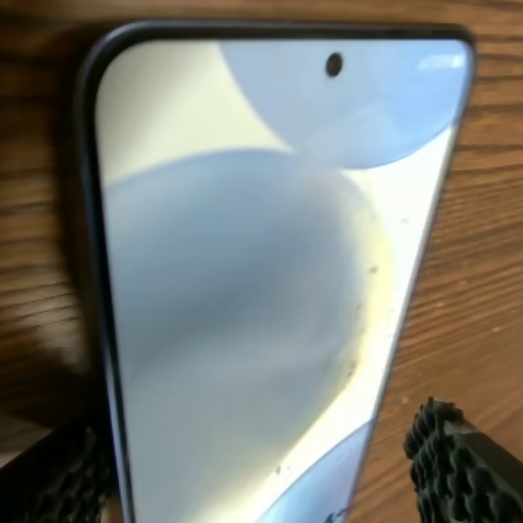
Up or down, in the image from the gripper's camera, to point the fingers at the phone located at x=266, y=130? Reply in plain English.
In the wrist camera frame, the gripper points at the phone by going up.
